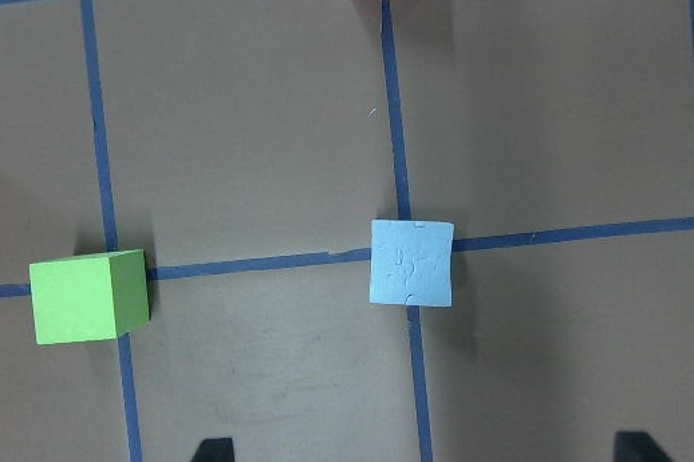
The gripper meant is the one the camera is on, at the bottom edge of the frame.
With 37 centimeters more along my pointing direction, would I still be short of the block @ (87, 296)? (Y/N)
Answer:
N
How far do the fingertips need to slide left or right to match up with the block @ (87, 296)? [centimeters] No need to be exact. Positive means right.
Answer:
-22
